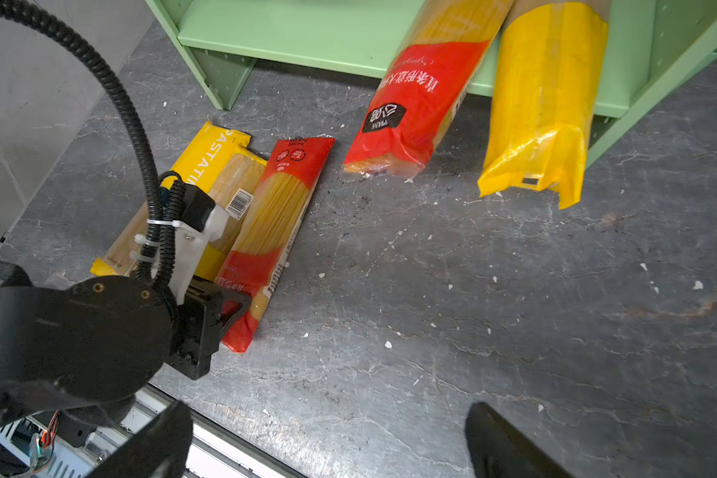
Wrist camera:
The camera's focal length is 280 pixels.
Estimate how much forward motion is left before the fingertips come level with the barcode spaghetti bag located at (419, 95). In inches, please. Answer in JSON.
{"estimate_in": 7.3}
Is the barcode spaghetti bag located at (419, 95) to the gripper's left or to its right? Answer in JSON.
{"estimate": "right"}
